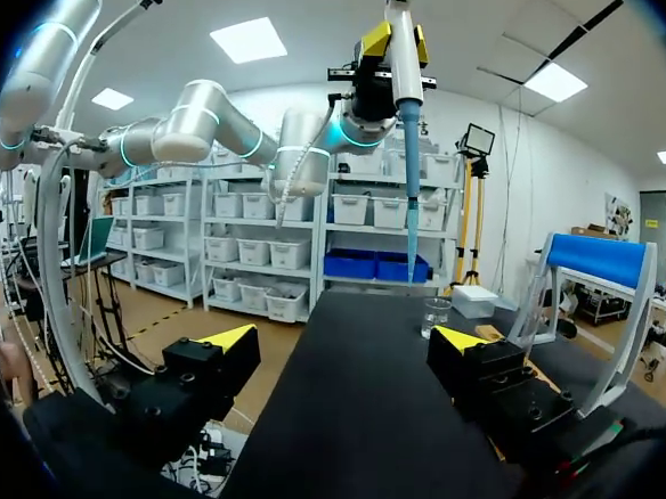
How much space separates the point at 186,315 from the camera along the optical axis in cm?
204.5

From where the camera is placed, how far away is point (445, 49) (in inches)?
55.45

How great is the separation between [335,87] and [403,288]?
7.731 feet

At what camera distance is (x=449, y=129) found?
2.20m

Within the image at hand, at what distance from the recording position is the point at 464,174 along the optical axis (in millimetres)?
1677

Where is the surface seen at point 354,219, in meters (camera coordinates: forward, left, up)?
(1.895, -0.166, 0.240)

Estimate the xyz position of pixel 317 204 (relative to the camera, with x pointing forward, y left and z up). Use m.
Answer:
(1.955, 0.128, 0.370)

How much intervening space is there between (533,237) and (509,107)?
1695mm

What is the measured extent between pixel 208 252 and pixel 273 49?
208.5cm

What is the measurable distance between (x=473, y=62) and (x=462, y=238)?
1740 mm

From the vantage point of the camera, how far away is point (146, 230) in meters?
2.31

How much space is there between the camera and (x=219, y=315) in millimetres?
2177

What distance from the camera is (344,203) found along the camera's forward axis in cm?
185.3

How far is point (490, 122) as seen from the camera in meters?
2.11

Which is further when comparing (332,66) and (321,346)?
(332,66)

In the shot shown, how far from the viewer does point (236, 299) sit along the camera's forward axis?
2263 millimetres

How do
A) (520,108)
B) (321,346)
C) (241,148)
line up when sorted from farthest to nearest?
(520,108) → (241,148) → (321,346)

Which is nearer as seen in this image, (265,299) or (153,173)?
(265,299)

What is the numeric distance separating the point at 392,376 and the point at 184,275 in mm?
3037

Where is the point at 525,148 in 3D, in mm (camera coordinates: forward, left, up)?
(2085, -2377, 1255)

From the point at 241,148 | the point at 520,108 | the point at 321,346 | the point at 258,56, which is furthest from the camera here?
the point at 520,108

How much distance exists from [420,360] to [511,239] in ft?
8.68

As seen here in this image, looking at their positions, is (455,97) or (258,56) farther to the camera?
(455,97)
